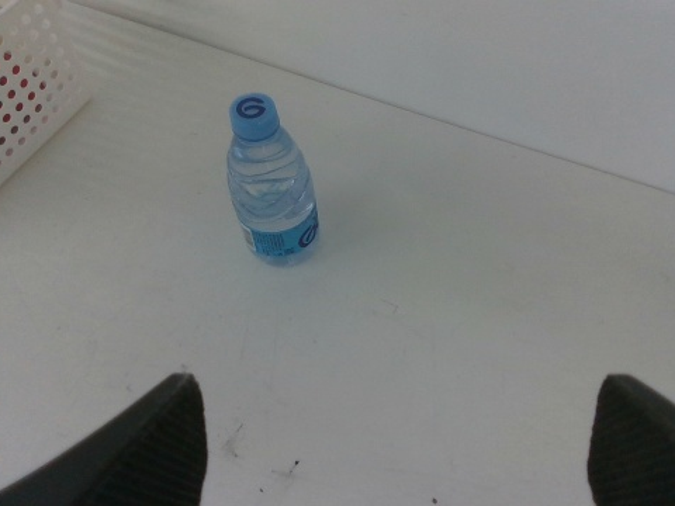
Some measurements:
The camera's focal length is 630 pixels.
### Now determine: point [241, 281] or point [312, 146], which is farther from the camera?
point [312, 146]

### what depth is point [315, 262] at
22.2 inches

### Point [487, 97] — depth?
23.8 inches

